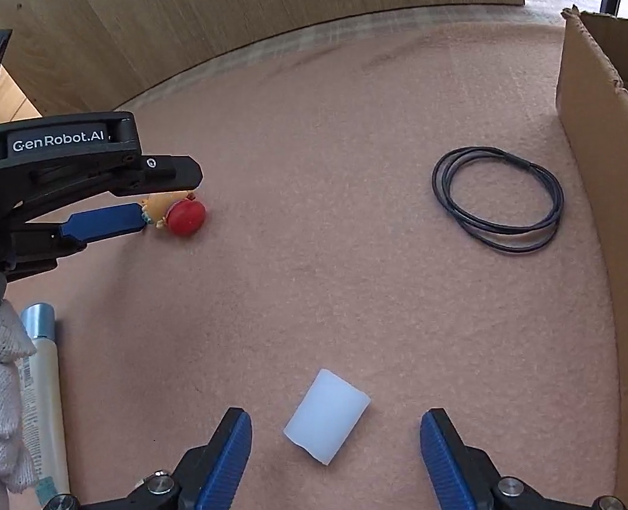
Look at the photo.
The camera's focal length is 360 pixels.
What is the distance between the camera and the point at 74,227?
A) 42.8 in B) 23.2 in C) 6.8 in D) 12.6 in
C)

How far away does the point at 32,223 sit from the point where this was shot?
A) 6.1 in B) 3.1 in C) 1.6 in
A)

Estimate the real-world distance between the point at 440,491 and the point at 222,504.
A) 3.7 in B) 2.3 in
B)

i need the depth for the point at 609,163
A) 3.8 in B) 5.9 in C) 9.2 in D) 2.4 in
A)

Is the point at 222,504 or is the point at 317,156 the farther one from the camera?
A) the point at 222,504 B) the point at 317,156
B)

